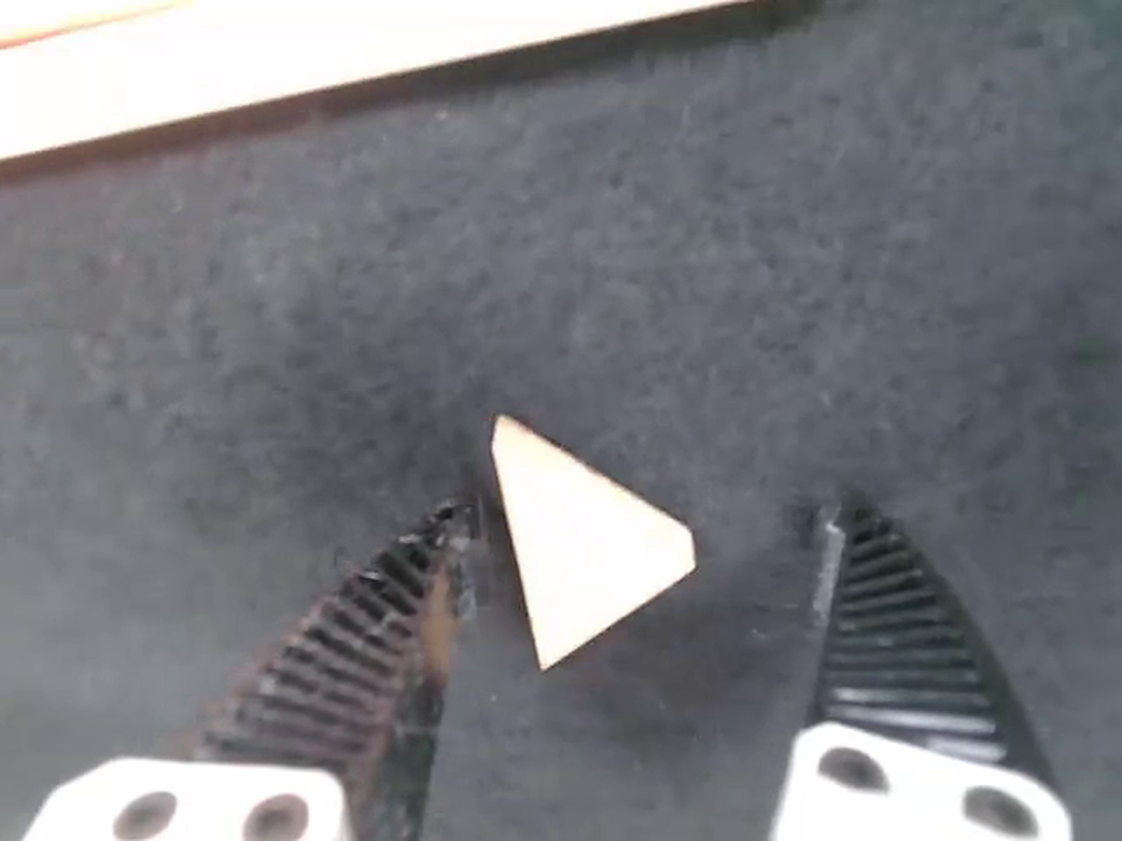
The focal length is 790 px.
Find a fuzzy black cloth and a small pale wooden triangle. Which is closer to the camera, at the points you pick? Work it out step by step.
Fuzzy black cloth: pixel (910, 263), depth: about 9.6 cm
Small pale wooden triangle: pixel (582, 545), depth: about 12.2 cm
Compare the depths: 9.6 < 12.2
Closer: fuzzy black cloth
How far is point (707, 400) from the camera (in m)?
0.108
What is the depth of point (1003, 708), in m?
0.081
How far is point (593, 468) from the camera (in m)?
0.115
